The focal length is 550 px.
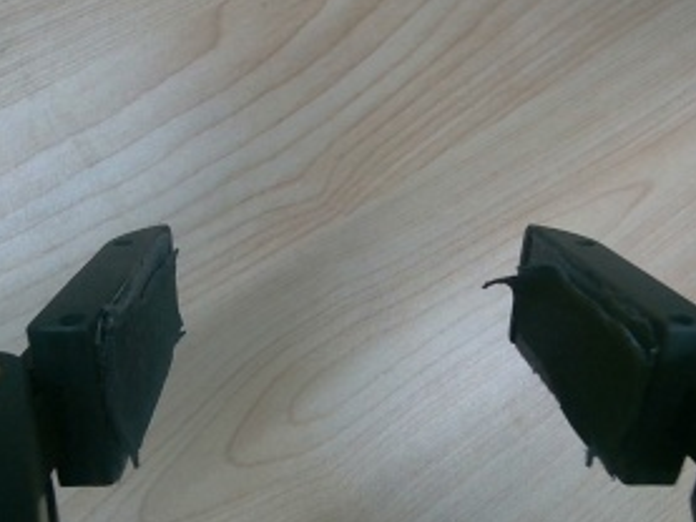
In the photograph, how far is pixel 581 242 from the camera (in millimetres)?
102

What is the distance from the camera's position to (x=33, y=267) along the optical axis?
0.156m

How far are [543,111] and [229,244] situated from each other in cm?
12.2

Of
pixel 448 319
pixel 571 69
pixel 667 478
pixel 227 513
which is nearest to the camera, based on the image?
pixel 667 478

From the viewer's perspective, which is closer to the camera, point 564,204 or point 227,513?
point 227,513

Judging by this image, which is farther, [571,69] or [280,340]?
[571,69]

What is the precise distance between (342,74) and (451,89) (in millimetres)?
39

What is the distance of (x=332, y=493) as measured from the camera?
0.528 feet

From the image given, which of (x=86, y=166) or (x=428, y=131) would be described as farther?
(x=428, y=131)

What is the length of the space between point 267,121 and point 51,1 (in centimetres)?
8.1

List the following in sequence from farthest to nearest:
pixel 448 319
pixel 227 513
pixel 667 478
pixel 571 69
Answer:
pixel 571 69 > pixel 448 319 > pixel 227 513 > pixel 667 478

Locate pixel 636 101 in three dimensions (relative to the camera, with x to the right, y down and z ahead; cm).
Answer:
(10.7, -5.9, 21.1)

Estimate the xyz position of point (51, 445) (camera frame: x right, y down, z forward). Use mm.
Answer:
(-39, 24, 68)

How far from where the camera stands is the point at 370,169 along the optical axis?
0.184 meters

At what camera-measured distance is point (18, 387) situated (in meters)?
0.065

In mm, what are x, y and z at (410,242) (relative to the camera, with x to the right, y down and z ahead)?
(20, -6, 182)

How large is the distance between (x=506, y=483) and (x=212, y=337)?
10.2 cm

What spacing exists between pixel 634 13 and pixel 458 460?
0.181m

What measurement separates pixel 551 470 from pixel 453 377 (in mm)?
43

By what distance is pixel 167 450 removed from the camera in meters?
0.154

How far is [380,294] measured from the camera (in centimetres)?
17.6

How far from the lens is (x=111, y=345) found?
73 mm

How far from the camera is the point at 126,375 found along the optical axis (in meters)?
0.079
